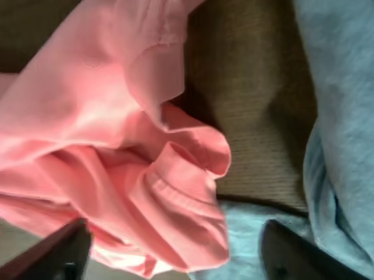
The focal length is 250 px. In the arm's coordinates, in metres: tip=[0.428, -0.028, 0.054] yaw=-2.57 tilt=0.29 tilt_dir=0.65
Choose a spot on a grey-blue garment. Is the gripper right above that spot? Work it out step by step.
Grey-blue garment: at (364, 117)
Going straight down, the gripper lands at: (192, 187)
Gap right in the image ≈ 0.054 m
Gap up in the image ≈ 0.046 m
Image right, in the arm's axes = (cos(yaw), sin(yaw)) = (cos(-2.57), sin(-2.57)) = (-0.841, -0.541)
Image up, in the arm's axes = (-sin(yaw), cos(yaw)) = (0.541, -0.841)
Move = gap right × image right + gap up × image up = 0.054 × (-0.841, -0.541) + 0.046 × (0.541, -0.841) = (-0.021, -0.068) m
Target = tip + move = (0.428, -0.028) + (-0.021, -0.068) = (0.407, -0.096) m
Distance to move = √((-0.021)² + (-0.068)²) = 0.071 m
Lined up (within 0.02 m)? 0.071 ≥ 0.02, so no
